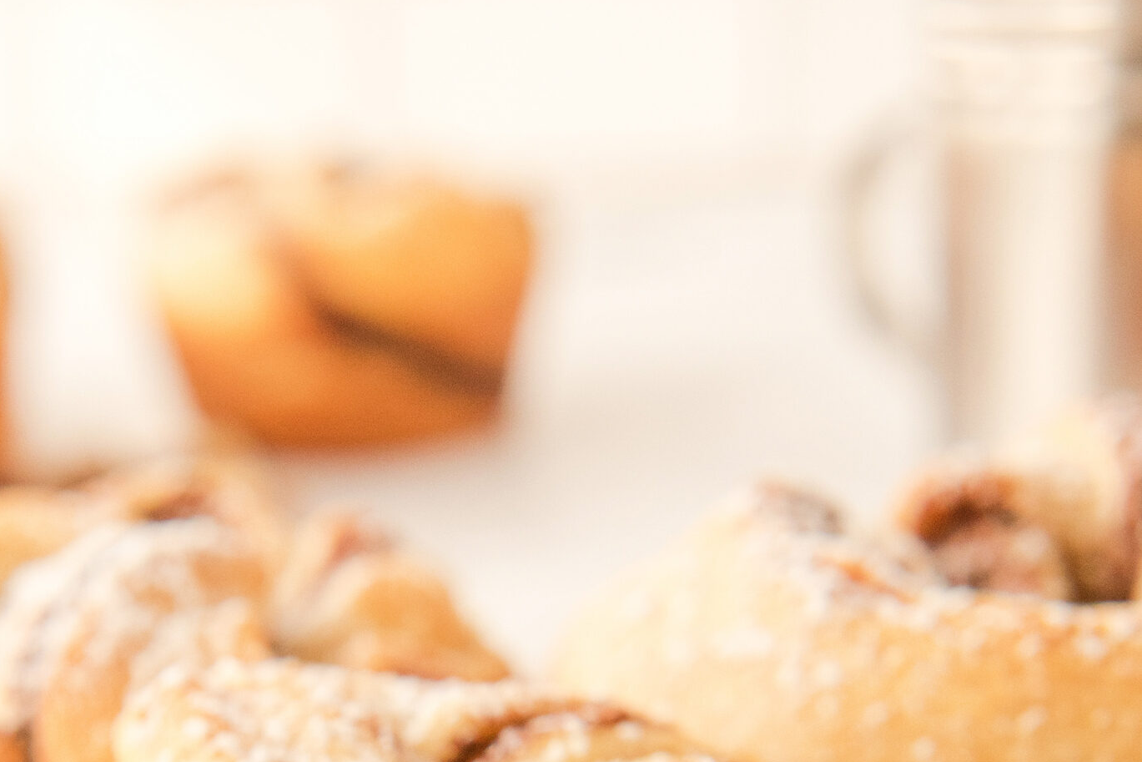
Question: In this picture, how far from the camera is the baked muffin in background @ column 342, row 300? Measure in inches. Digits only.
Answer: 23.2

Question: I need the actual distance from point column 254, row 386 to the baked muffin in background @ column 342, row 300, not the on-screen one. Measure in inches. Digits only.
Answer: 1.2

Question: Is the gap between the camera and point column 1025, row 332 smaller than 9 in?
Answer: No

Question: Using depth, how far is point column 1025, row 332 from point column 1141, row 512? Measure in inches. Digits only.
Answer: 7.5

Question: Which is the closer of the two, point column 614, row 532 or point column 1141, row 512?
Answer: point column 1141, row 512

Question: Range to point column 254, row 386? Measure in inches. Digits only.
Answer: 24.0

